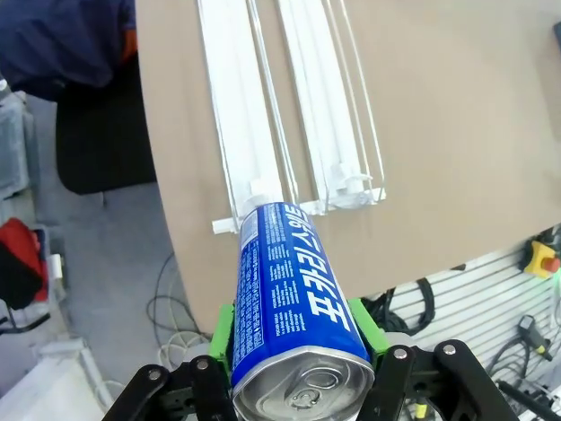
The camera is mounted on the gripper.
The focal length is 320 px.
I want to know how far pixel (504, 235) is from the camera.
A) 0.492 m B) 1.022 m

A) 0.492 m

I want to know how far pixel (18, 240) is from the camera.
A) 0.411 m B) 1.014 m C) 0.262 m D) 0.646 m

B) 1.014 m

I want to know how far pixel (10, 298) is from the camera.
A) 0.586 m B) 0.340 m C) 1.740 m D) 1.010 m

D) 1.010 m

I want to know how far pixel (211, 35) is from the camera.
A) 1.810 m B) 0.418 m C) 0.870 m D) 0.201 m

B) 0.418 m

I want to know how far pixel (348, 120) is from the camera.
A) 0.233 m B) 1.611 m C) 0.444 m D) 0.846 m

C) 0.444 m

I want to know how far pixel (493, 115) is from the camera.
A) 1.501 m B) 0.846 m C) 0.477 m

C) 0.477 m

